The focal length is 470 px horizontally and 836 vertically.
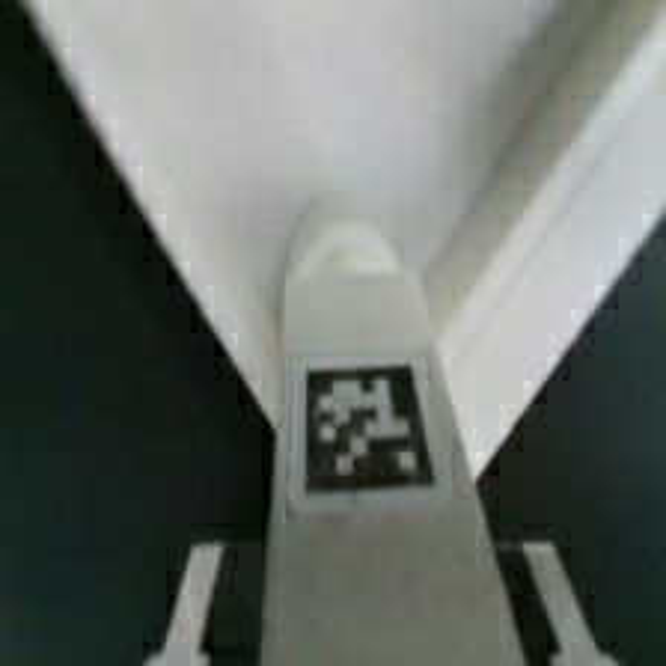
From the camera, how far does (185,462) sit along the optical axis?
15.8 cm

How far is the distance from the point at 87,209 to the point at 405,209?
0.318 ft

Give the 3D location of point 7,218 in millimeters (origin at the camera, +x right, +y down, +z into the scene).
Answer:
(-96, -18, 137)

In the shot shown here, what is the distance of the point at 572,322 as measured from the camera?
137 mm

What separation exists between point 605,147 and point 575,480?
0.08m

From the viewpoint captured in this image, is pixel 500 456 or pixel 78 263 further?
pixel 500 456

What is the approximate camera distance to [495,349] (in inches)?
5.32

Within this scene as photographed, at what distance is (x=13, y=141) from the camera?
133mm

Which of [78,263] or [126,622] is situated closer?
[78,263]

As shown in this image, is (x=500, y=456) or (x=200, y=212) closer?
(x=200, y=212)

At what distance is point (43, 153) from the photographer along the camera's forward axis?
0.443ft

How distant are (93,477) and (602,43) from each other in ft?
0.58

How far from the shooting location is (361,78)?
143 mm

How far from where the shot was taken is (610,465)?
0.598 feet

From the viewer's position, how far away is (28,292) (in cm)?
14.1

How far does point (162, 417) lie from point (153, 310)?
0.068 ft

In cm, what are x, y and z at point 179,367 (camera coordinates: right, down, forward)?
(-5.1, 0.7, 15.2)

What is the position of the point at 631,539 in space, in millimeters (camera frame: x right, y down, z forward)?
(119, 48, 190)

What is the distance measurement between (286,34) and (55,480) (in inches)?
4.29

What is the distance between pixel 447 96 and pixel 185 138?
0.08 metres

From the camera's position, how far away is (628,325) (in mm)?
172
